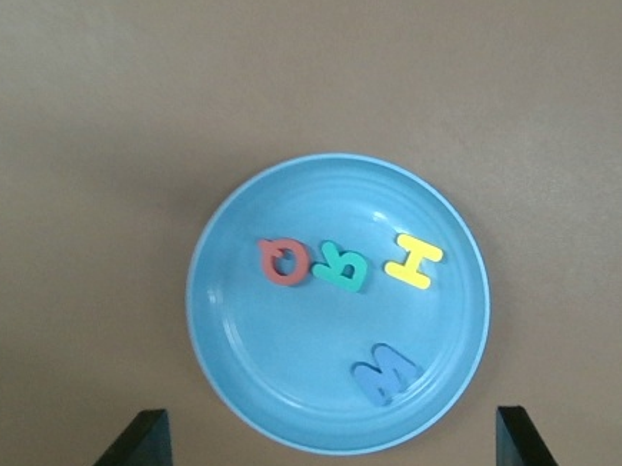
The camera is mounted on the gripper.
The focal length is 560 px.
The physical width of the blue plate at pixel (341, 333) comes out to 0.20 metres.
